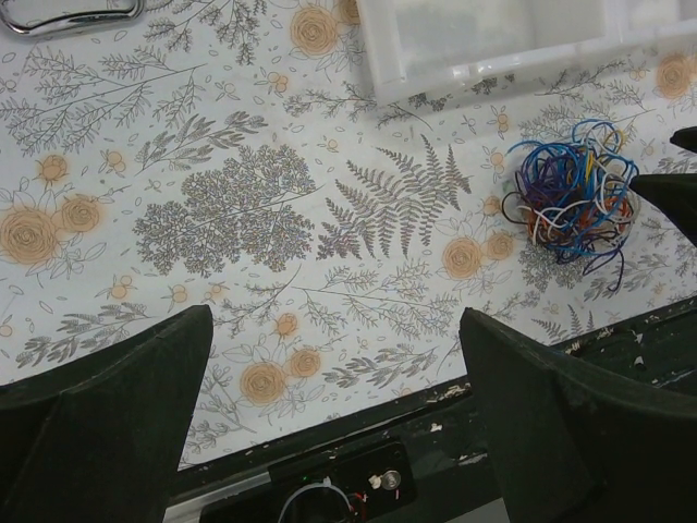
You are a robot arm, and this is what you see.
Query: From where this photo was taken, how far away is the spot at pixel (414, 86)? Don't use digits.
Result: thirty-two centimetres
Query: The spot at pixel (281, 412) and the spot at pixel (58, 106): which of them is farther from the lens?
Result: the spot at pixel (281, 412)
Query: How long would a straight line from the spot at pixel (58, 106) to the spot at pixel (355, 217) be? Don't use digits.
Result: twenty-five centimetres
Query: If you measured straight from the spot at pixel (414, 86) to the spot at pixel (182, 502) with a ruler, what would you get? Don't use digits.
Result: thirty-nine centimetres
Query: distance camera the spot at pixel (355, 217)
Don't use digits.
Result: thirty-eight centimetres
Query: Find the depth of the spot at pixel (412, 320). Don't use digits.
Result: forty centimetres
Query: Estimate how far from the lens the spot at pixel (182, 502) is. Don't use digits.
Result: thirty-seven centimetres
